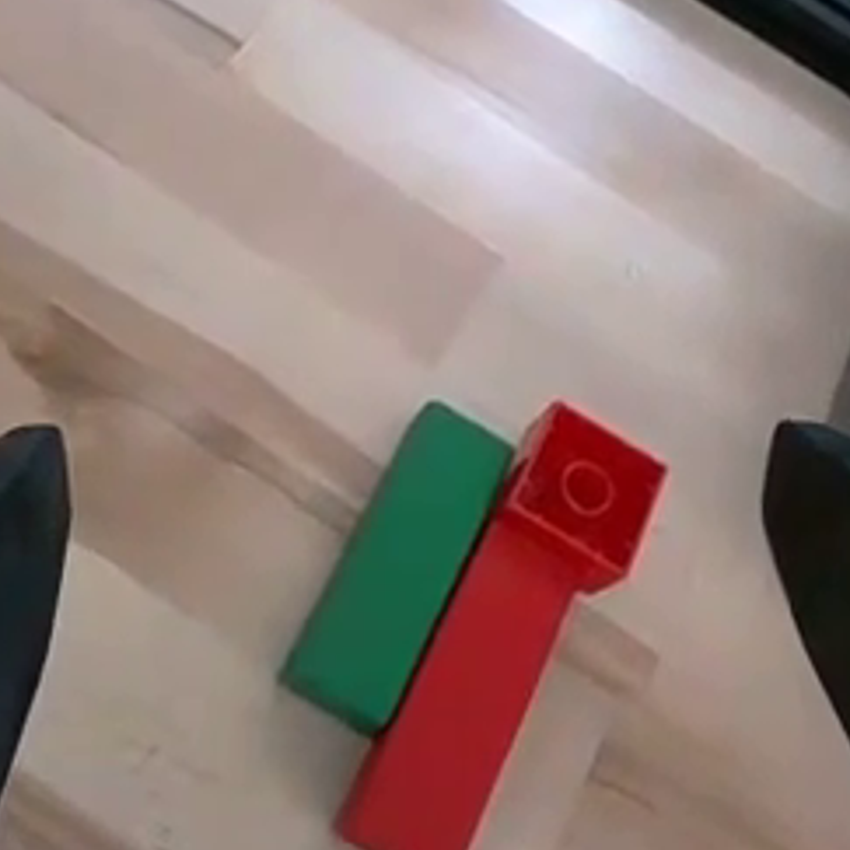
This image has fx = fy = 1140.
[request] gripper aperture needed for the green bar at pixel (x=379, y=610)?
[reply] The span of the green bar at pixel (x=379, y=610) from edge to edge is 2.5 centimetres.
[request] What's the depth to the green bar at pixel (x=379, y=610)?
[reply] The distance from the camera to the green bar at pixel (x=379, y=610) is 24.9 centimetres.
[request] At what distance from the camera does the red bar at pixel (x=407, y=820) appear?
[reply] From the viewpoint of this photo, the red bar at pixel (x=407, y=820) is 23.0 centimetres away.
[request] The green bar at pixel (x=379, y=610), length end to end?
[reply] The span of the green bar at pixel (x=379, y=610) along its longest direction is 7.5 centimetres.
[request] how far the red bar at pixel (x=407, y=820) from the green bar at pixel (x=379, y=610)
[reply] The distance of the red bar at pixel (x=407, y=820) from the green bar at pixel (x=379, y=610) is about 4.2 centimetres.
